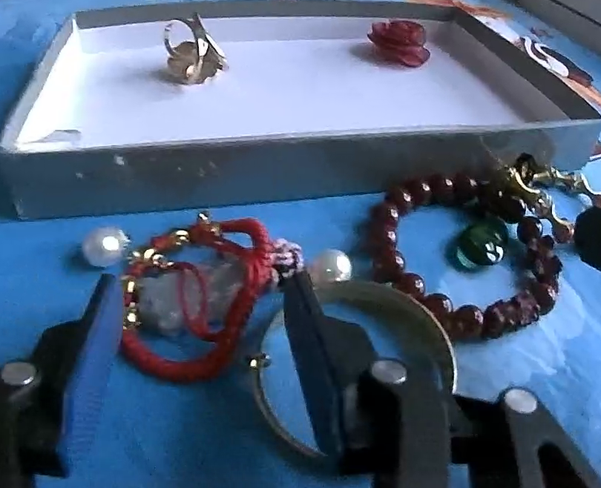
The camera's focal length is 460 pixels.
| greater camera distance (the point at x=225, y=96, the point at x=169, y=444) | the point at x=225, y=96 |
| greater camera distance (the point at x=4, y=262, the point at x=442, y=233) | the point at x=442, y=233 |
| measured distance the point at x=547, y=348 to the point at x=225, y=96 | 199 millimeters |
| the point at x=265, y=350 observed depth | 136 millimeters |
